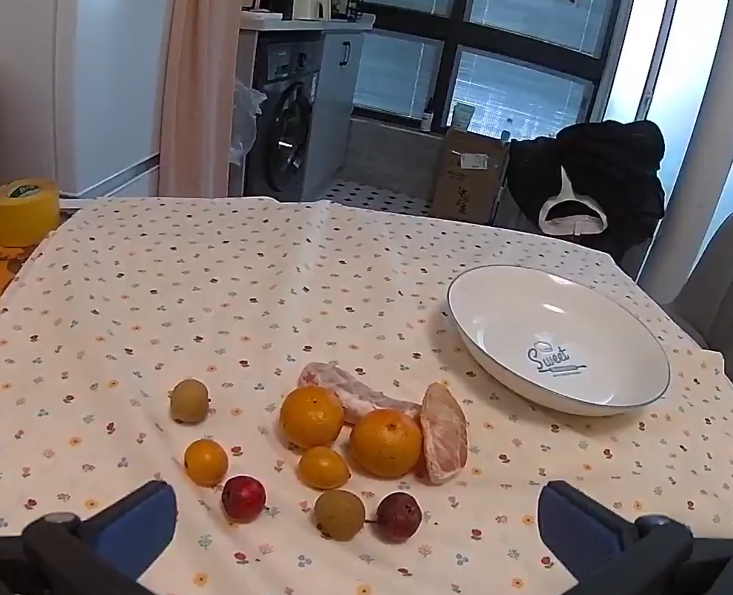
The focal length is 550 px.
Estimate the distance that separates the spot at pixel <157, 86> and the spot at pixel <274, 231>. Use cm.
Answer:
80.9cm
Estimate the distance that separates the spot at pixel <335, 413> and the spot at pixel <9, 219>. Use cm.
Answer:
41.0cm
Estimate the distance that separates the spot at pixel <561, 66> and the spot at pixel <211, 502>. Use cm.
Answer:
287.6cm
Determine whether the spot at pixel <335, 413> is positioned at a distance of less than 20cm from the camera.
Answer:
no
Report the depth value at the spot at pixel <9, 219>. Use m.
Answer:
0.477m
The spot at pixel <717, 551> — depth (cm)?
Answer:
7.3cm
